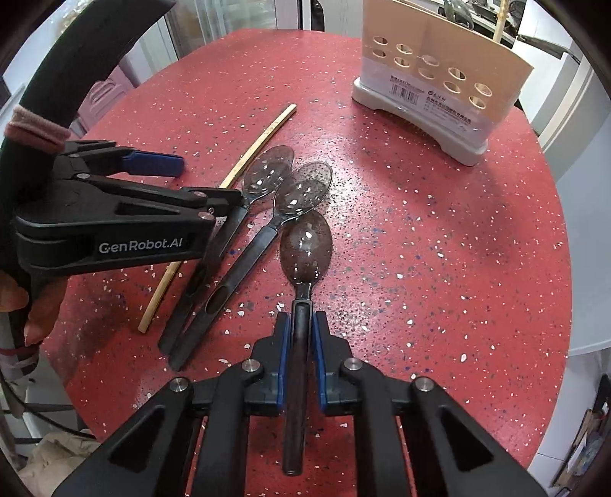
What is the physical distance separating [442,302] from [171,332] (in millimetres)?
170

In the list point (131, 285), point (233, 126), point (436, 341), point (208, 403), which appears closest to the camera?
point (208, 403)

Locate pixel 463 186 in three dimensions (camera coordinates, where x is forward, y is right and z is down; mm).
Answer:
(160, 141, -64)

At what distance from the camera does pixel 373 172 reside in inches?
6.50

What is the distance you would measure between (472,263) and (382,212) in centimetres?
7.8

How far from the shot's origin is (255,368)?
0.238ft

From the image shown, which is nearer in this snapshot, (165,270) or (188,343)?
(188,343)

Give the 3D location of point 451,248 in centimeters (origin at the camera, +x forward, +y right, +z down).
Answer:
(14.0, 10.6, -0.8)

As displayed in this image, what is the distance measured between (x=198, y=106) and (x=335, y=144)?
0.183m

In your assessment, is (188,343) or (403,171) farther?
(403,171)

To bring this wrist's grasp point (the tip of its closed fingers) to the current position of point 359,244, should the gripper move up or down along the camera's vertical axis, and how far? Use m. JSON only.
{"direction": "up", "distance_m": 0.046}

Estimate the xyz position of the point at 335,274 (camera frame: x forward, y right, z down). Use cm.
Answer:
(13.7, 2.1, 0.8)

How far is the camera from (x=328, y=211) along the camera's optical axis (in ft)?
0.503

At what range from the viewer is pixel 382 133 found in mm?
183

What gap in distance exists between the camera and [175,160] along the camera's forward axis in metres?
0.161

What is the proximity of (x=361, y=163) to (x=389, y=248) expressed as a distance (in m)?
0.075

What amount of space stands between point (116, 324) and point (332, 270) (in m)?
0.160

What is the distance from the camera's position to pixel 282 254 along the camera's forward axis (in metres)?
0.138

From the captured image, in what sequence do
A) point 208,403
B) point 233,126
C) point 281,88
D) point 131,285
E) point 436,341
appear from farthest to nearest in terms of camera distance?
point 281,88
point 233,126
point 131,285
point 436,341
point 208,403

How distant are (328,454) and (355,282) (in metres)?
0.104

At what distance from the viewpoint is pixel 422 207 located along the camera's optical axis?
0.499 feet

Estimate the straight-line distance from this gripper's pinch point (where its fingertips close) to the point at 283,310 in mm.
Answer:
13

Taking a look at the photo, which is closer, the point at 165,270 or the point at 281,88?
the point at 165,270

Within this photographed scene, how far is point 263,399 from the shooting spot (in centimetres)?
6.3

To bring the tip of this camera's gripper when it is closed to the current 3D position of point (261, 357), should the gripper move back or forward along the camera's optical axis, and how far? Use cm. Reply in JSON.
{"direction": "back", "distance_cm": 4.7}

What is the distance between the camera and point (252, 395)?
6.4 cm

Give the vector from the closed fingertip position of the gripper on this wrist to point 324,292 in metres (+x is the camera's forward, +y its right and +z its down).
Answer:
(0.004, 0.013, -0.018)
